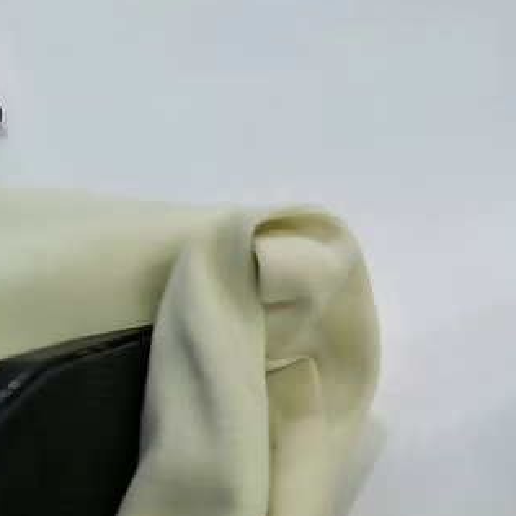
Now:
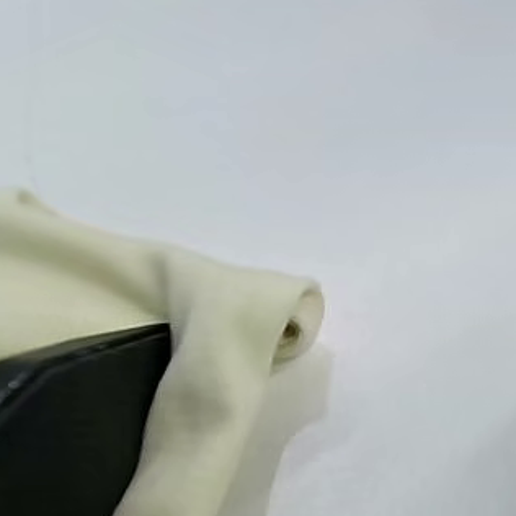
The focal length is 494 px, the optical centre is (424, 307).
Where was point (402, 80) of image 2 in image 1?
out of view
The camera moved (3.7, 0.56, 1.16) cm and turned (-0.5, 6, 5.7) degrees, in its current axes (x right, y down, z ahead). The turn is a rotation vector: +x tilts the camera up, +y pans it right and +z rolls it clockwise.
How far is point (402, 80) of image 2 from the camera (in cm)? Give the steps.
In image 1: out of view, so can't triangulate
Depth by eye ≈ 19.3 cm
